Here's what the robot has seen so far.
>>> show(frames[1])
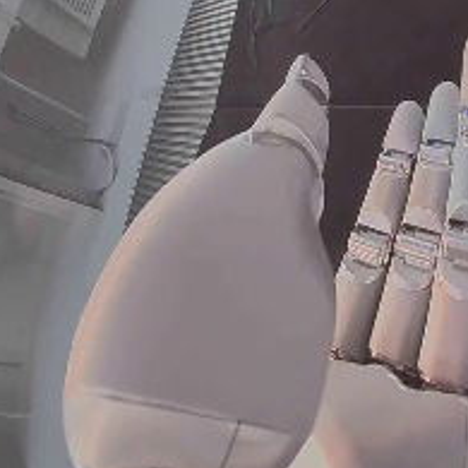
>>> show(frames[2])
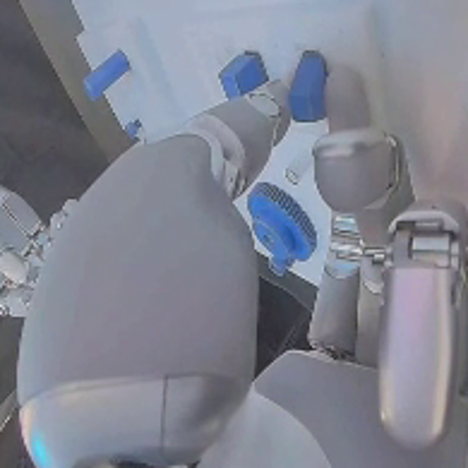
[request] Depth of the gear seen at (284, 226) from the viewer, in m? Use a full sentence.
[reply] As far as I can tell, the gear seen at (284, 226) is 0.22 m from the camera.
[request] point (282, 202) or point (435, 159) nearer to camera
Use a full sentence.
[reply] Depth-wise, of point (282, 202) and point (435, 159), the nearer is point (435, 159).
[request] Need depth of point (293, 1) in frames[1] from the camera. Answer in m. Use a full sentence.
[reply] The distance between the camera and point (293, 1) in frames[1] comes out to 1.03 m.
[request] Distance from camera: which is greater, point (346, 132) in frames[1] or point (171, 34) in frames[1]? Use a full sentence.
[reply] Between point (346, 132) in frames[1] and point (171, 34) in frames[1], the more distant from the lens is point (171, 34) in frames[1].
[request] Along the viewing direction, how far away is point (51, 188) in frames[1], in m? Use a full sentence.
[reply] Along the camera's viewing axis, point (51, 188) in frames[1] is 1.82 m out.
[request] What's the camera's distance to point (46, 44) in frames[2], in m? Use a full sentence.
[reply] The depth of point (46, 44) in frames[2] is 0.54 m.
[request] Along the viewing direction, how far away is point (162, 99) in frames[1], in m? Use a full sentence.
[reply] The photo places point (162, 99) in frames[1] at a depth of 1.64 m.
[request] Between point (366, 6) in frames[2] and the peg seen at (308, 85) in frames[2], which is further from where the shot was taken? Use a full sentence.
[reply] Between the peg seen at (308, 85) in frames[2] and point (366, 6) in frames[2], the greater distance from the camera belongs to the peg seen at (308, 85) in frames[2].
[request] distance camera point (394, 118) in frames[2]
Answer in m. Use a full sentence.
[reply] As far as I can tell, point (394, 118) in frames[2] is 0.11 m from the camera.
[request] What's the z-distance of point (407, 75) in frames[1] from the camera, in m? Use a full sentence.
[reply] Seen from the camera, point (407, 75) in frames[1] lies at a depth of 0.70 m.
